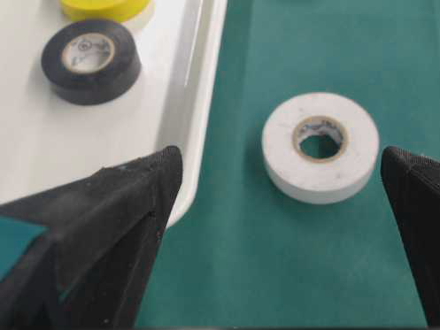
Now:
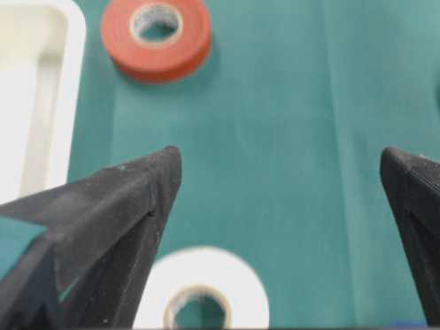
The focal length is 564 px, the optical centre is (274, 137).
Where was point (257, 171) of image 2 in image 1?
[368, 51]
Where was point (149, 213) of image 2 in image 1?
on the gripper
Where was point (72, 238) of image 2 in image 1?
on the gripper
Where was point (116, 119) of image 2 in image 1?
[253, 8]
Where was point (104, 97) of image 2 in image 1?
out of view
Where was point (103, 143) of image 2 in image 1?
[242, 23]
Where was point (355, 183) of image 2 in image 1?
out of view
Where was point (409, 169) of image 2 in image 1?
on the gripper
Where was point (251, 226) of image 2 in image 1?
[362, 89]
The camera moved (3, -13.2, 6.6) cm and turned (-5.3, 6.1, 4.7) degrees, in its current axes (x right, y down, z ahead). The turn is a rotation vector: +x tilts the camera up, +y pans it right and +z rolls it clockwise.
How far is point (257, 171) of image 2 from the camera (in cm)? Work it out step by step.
In image 1: (368, 51)
Lens distortion: small
Corrected for the turn = (368, 51) rotated by (5.3, -6.1, -4.7) degrees = (299, -7)
Shift in y = -7 - 171 = -178 px
Pixels from centre = -7 - 137 = -144 px
Depth = (focal length * move down - pixels from centre * move ahead) / shift = (564 * (-13.2) - (-144) * 6.6) / (-178) = (-7444.8 - (-950.4)) / (-178) = -6494.4 / (-178) = 36.5 cm
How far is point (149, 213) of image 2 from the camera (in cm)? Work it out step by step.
In image 1: it moves with the camera, so can't triangulate
Depth by eye ~ 14.2 cm
